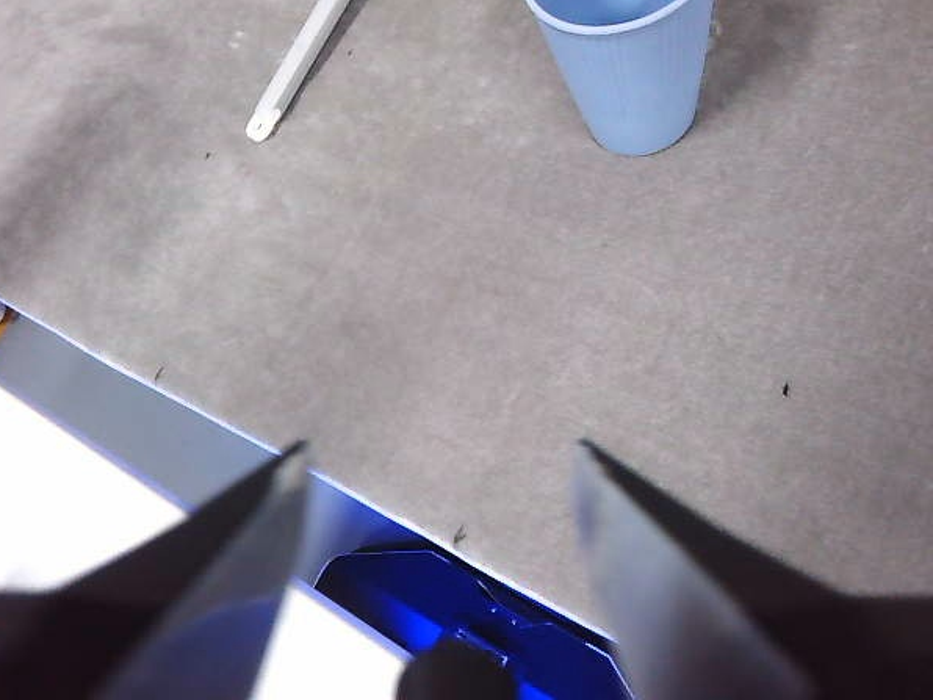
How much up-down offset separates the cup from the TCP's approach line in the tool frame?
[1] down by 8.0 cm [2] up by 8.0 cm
[2] up by 8.0 cm
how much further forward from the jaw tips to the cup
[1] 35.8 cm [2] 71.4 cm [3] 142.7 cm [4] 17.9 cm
[4] 17.9 cm
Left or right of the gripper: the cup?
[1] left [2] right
[2] right
